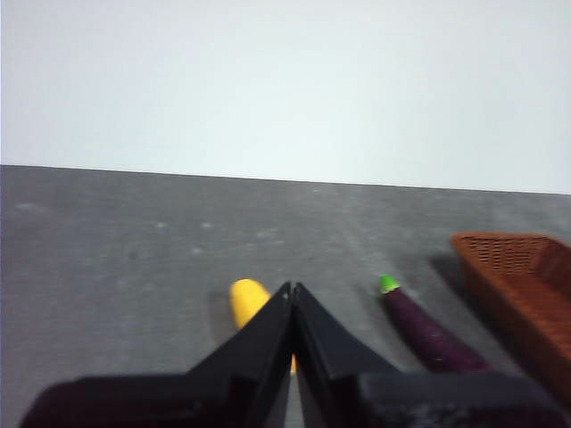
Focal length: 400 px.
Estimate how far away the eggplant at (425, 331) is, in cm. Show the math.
Actual size ≈ 4.2 cm
Edge pixels: (410, 349), (436, 320)
Size in pixels = sqrt((436 - 410)^2 + (349 - 320)^2) = 39 px
Distance = focal length * actual size / size in pixels = 400 * 4.2 / 39 = 43.1 cm
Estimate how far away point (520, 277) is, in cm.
59.7
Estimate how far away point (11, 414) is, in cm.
29.5
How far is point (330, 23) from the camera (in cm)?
67.3
